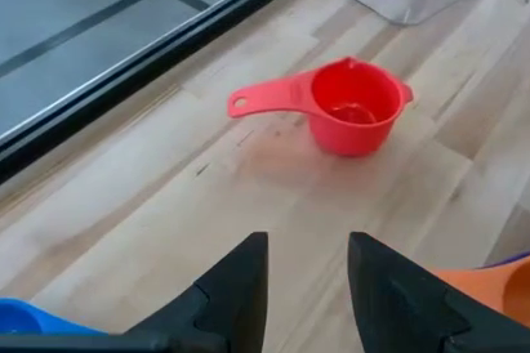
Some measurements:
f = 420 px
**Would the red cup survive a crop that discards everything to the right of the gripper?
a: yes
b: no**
b

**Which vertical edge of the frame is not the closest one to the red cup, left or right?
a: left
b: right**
a

